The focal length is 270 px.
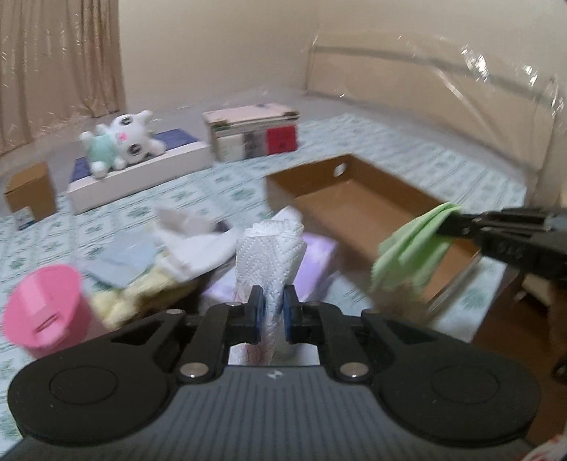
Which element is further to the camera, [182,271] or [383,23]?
[383,23]

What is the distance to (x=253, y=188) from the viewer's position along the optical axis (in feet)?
1.838

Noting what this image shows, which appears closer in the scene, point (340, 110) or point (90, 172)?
point (90, 172)

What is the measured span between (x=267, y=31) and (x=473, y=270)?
1.720m

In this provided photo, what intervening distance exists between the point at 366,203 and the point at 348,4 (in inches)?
63.38

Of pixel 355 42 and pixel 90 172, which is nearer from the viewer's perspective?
pixel 90 172

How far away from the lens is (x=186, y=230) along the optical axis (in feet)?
1.099

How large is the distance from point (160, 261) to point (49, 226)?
0.416m

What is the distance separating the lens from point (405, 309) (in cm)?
27.0

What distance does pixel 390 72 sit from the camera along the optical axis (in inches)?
49.47

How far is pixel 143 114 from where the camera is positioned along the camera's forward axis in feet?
1.803

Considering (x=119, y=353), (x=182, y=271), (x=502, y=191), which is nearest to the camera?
(x=119, y=353)

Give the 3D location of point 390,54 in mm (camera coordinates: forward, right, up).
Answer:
(1211, 608, 973)

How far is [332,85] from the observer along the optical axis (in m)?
1.610

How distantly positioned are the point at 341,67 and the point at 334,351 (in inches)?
71.88

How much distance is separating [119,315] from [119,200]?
0.370 m

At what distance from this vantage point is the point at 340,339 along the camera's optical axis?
0.076m

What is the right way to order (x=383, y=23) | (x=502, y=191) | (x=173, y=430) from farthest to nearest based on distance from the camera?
(x=383, y=23)
(x=502, y=191)
(x=173, y=430)

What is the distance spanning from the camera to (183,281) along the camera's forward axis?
26.8 centimetres

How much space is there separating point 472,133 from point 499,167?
346mm

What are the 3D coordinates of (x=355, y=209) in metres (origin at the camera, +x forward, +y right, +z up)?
(0.498, 0.134, 0.039)

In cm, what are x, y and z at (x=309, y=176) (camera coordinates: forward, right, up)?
(52.1, 5.0, 10.4)

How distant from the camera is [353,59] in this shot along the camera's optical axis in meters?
1.410
